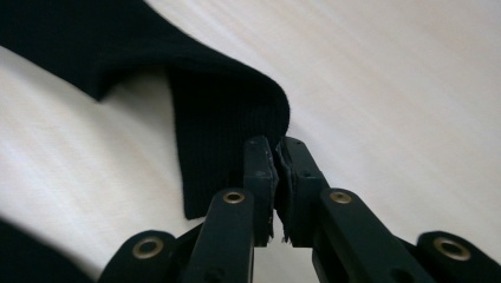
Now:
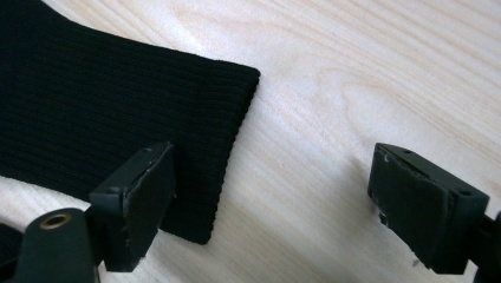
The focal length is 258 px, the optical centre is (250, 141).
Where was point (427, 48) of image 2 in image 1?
[374, 146]
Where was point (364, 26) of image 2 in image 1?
[333, 123]
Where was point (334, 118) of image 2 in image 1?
hidden
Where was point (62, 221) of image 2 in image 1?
on the gripper
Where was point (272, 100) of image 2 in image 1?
hidden
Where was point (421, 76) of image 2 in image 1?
[367, 165]
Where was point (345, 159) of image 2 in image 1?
hidden
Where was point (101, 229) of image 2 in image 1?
on the gripper
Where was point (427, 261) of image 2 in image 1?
on the gripper
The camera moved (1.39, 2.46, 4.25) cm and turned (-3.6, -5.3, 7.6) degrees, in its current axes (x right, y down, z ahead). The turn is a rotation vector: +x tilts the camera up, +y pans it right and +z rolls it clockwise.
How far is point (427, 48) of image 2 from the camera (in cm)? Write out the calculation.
Match in image 1: (374, 146)
Lens distortion: small
Without the rotation = (374, 146) rotated by (3.6, 5.3, -7.6) degrees = (404, 111)
Parallax in y = 111 - 48 = 63 px
Pixels from centre = 111 - 141 = -30 px
Depth = (focal length * move down - pixels from centre * move ahead) / parallax = (258 * 2.46 - (-30) * 4.25) / 63 = (634.68 - (-127.5)) / 63 = 762.18 / 63 = 12.1 cm
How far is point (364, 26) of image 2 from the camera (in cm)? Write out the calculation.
Match in image 1: (333, 123)
Lens distortion: small
Without the rotation = (333, 123) rotated by (3.6, 5.3, -7.6) degrees = (357, 93)
Parallax in y = 93 - 26 = 67 px
Pixels from centre = 93 - 141 = -48 px
Depth = (focal length * move down - pixels from centre * move ahead) / parallax = (258 * 2.46 - (-48) * 4.25) / 67 = (634.68 - (-204)) / 67 = 838.68 / 67 = 12.5 cm
